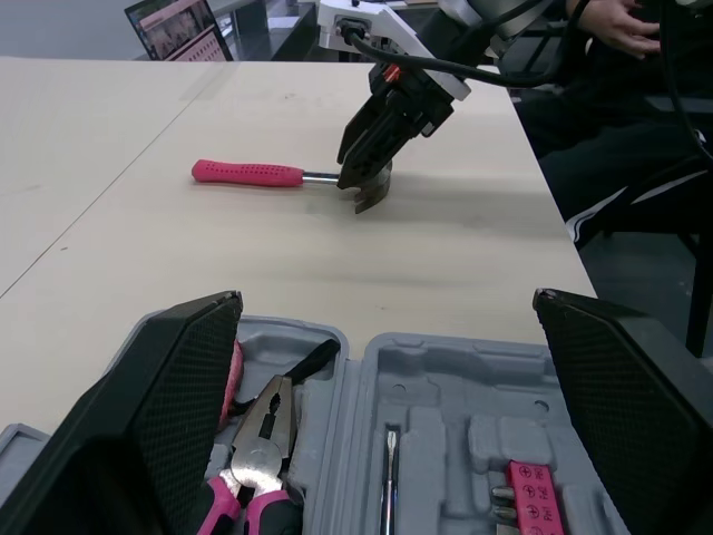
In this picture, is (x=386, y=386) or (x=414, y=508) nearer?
(x=414, y=508)

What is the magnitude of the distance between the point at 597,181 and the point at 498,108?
43.2 cm

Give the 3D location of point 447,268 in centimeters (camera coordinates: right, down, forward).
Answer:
(6.3, 0.0, 30.4)

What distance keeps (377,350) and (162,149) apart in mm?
348

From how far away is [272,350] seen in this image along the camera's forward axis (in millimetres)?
245

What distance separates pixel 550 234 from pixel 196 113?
1.390 feet

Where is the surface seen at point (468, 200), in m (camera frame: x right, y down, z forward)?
(0.093, -0.056, 0.363)

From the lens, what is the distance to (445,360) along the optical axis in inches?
9.06

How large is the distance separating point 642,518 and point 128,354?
8.2 centimetres

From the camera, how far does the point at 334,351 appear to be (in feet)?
0.786

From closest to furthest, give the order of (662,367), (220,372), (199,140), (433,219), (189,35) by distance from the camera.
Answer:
1. (662,367)
2. (220,372)
3. (433,219)
4. (199,140)
5. (189,35)

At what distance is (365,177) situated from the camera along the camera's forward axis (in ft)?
1.106

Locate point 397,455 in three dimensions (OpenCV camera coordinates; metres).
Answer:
(0.018, 0.083, 0.193)

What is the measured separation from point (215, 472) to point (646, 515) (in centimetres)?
17.2

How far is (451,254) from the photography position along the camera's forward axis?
0.314m

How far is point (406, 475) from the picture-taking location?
0.613 feet

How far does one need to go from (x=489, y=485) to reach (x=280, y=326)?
13.4 cm

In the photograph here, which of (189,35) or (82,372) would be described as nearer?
(82,372)

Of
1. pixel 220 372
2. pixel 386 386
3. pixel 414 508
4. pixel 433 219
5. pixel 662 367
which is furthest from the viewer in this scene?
pixel 433 219

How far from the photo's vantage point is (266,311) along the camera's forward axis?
0.278m

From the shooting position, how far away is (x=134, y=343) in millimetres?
68

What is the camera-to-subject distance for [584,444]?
0.081 metres

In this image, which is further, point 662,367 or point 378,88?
point 378,88
